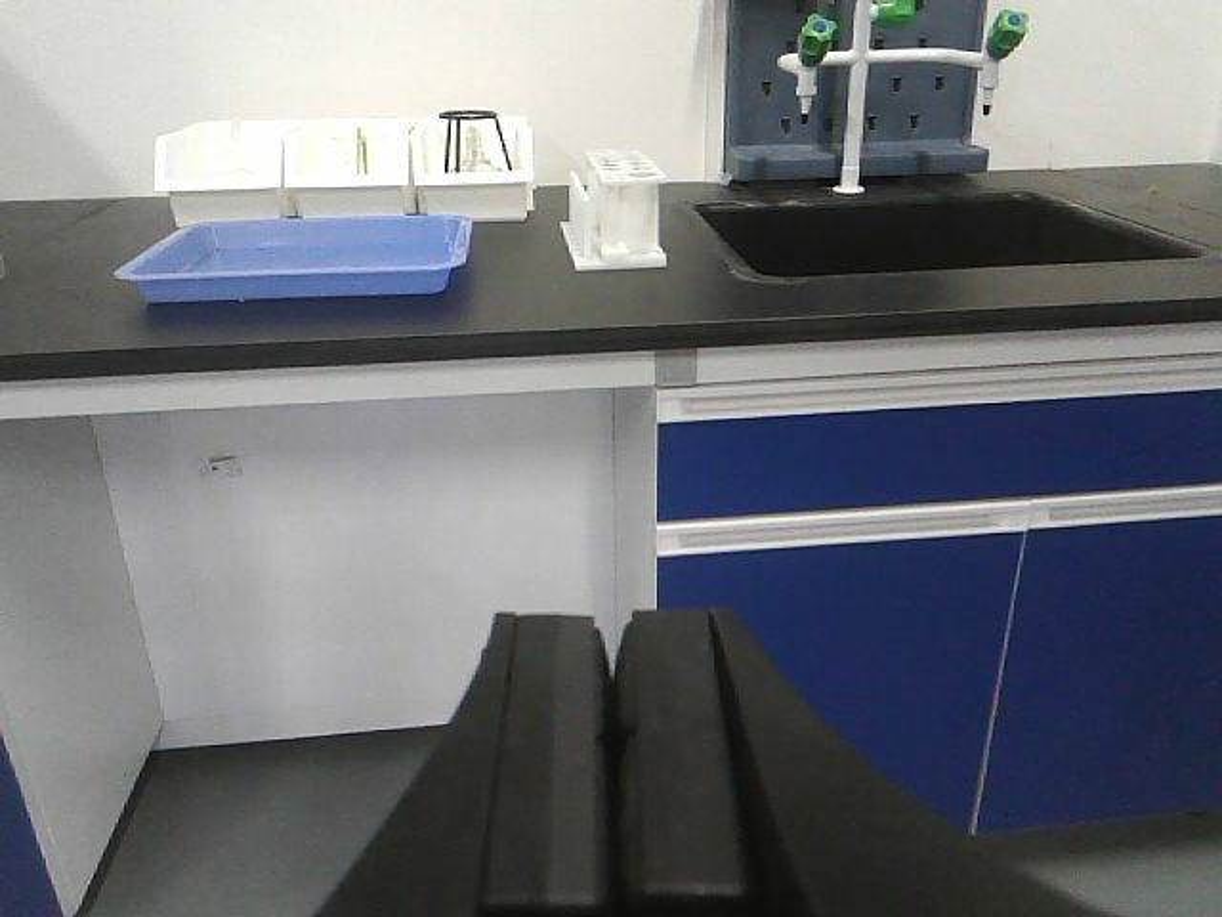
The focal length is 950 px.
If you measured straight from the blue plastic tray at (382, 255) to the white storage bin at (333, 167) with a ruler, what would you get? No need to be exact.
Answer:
300 millimeters
